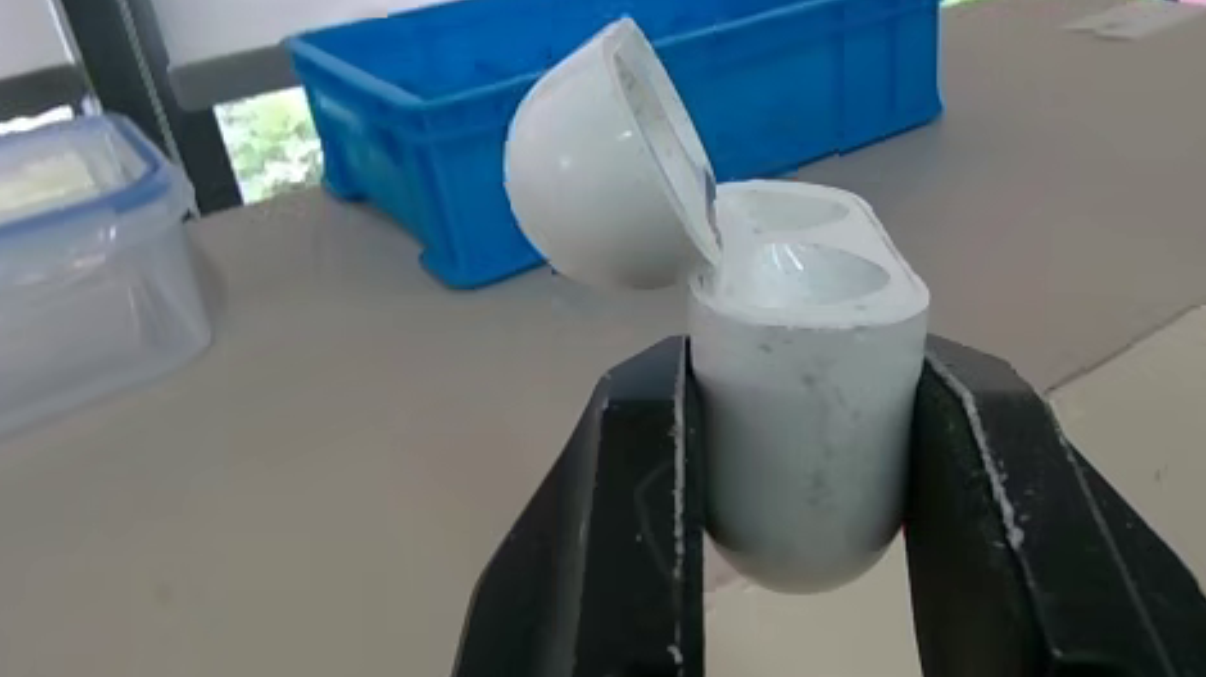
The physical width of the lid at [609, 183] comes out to 1.9 cm.
